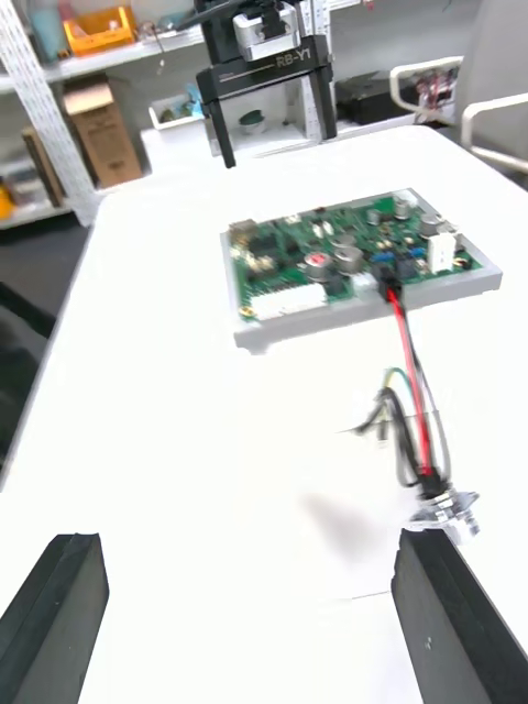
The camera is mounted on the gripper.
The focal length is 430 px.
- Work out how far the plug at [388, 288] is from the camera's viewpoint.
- 12.2 inches
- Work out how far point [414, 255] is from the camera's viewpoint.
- 13.4 inches
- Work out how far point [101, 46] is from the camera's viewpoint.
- 83.3 inches
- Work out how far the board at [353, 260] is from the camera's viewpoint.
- 13.3 inches
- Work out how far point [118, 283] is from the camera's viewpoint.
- 27.6 inches
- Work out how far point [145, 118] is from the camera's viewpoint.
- 96.7 inches
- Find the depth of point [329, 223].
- 16.2 inches
